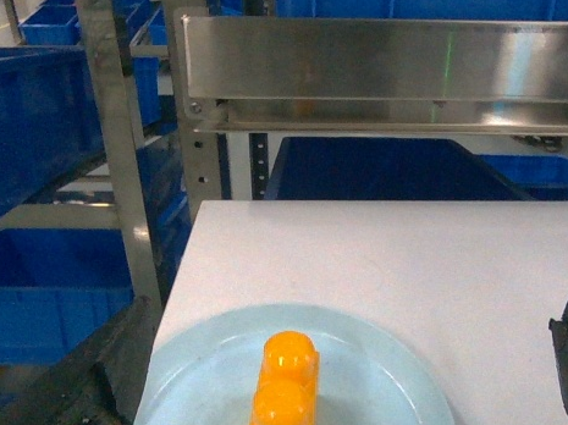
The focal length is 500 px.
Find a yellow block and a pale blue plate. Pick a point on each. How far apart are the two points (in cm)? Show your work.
Yellow block: pixel (284, 414), depth ≈ 21.8 cm
Pale blue plate: pixel (396, 398), depth ≈ 28.5 cm
Difference in the image plane ≈ 6.4 cm
Depth difference = 28.5 − 21.8 = 6.7 cm
Straight-line distance = √(difference in the image plane² + depth difference²) = √(6.4² + 6.7²) = 9.3 cm
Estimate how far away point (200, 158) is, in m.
0.620
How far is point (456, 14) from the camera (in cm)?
41.6
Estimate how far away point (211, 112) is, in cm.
46.6
